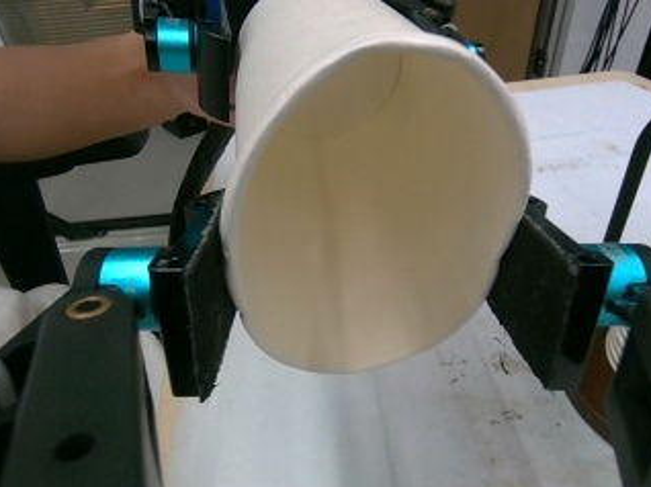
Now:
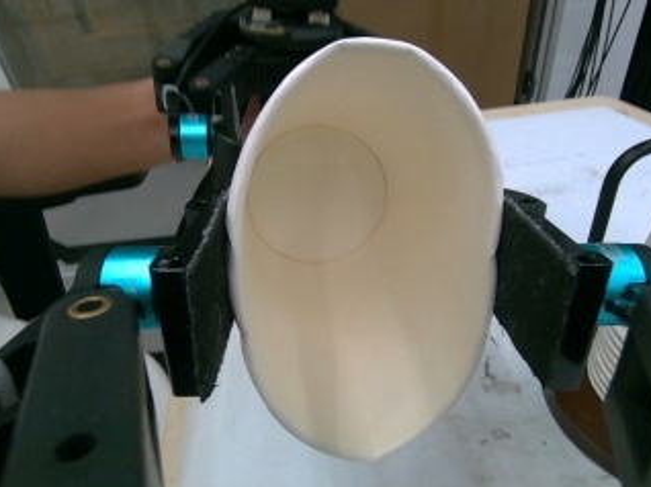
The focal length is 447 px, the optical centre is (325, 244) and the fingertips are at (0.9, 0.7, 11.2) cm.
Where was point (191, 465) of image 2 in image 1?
[186, 442]
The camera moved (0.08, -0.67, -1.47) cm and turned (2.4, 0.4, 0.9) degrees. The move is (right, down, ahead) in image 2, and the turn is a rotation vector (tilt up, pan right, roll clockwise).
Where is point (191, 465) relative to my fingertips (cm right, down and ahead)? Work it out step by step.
In image 1: (186, 442)
Lens distortion: small
Corrected for the turn = (186, 442) rotated by (-2.4, -0.4, -0.9) degrees = (183, 468)
Shift in x = 183 - 191 = -8 px, too small to triangulate
Estimated depth: about 22.4 cm
Right of the camera: about -6.8 cm
Down from the camera: about 11.2 cm
From the fingertips = (right, down, depth) - fingertips = (-6.8, 11.2, 22.4) - (0.9, 0.7, 11.2) = (-7.7, 10.5, 11.2) cm
Is that point where the fingertips would close? no
